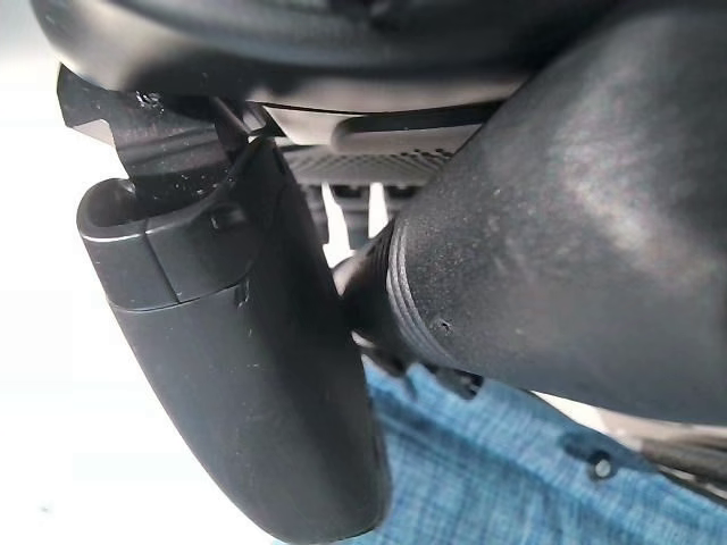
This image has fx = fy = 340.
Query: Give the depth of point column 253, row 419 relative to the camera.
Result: 72 millimeters
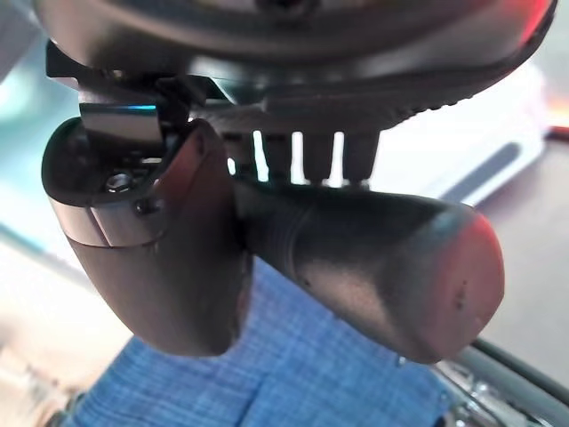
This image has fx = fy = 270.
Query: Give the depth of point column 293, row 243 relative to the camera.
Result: 74 millimeters
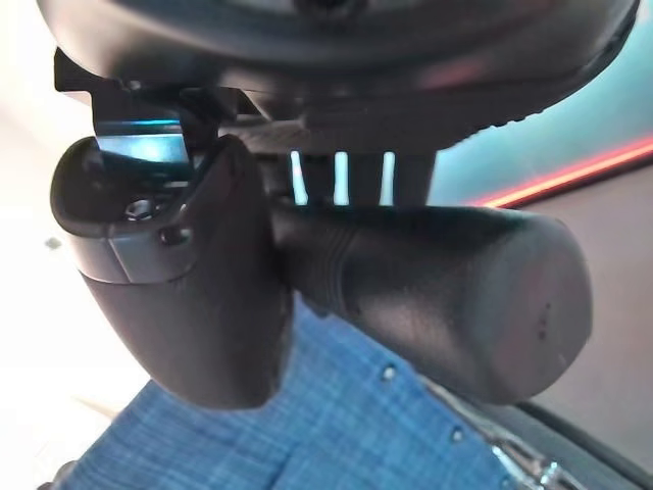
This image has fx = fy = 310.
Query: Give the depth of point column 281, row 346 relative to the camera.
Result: 93 millimeters
